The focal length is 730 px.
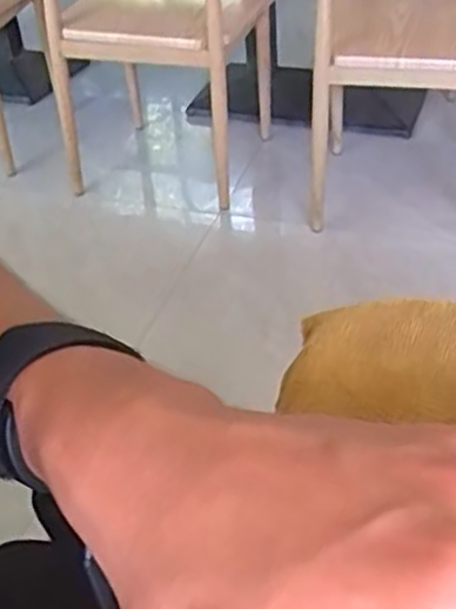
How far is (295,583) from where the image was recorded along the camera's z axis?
150 millimetres

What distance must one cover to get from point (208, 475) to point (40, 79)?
91.33 inches

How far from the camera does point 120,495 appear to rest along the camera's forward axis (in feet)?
0.62

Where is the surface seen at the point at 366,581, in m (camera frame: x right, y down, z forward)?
(0.028, 0.055, 0.145)

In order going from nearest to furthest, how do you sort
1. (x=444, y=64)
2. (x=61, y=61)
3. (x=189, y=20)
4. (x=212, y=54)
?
(x=444, y=64)
(x=212, y=54)
(x=61, y=61)
(x=189, y=20)

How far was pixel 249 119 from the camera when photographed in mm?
2087

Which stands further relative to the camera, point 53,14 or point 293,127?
point 293,127

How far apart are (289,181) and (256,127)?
0.683ft

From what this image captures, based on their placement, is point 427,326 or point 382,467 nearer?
point 382,467

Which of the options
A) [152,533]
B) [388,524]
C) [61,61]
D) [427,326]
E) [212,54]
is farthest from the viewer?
[61,61]

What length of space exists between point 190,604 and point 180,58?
5.241 feet

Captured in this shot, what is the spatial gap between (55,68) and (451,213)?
100.7 cm

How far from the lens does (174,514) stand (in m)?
0.18

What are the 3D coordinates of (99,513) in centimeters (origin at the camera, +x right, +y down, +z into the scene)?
(-3.3, 5.3, 19.0)

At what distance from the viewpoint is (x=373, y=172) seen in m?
1.87

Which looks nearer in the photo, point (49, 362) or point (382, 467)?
point (382, 467)

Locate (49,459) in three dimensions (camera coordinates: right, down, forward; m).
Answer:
(-0.049, 0.042, 0.205)

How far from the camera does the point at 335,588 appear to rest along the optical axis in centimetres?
14.6

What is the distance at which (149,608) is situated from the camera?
170 millimetres

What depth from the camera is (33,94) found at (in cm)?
231.1

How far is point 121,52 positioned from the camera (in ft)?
5.53

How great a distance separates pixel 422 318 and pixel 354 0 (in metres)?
1.58

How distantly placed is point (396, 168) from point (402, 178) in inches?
1.27
